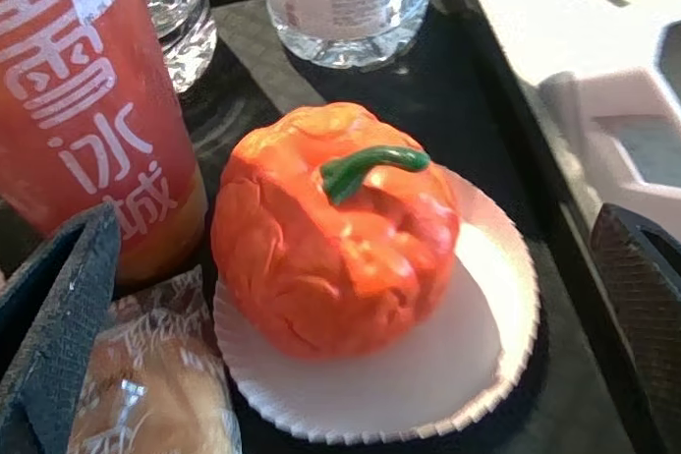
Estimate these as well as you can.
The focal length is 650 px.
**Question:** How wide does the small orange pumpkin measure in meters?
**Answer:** 0.069 m

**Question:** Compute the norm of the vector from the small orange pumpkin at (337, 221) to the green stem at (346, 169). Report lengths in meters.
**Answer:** Close to 0.014 m.

